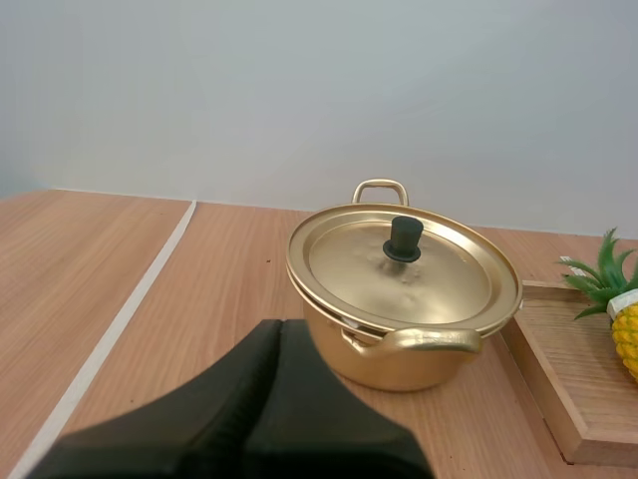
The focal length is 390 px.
Q: The pot @ (x=398, y=365) is how far from the camera? I need it in metres. Just the number.
A: 0.241
Q: The point at (x=532, y=38) is how far from the camera? I need it in metres. Just the number.
A: 0.392
Q: The point at (x=355, y=300) is how far from the camera? I need it in metres. Just the number.
A: 0.243
Q: The point at (x=89, y=28) is how far from the camera? I need it in metres. Just the number.
A: 0.395
Q: The point at (x=499, y=69) is how far from the camera? I need it in metres. Just the number.
A: 0.408
Q: The point at (x=65, y=247) is how far from the camera? I need it in metres. Just the number.
A: 0.384
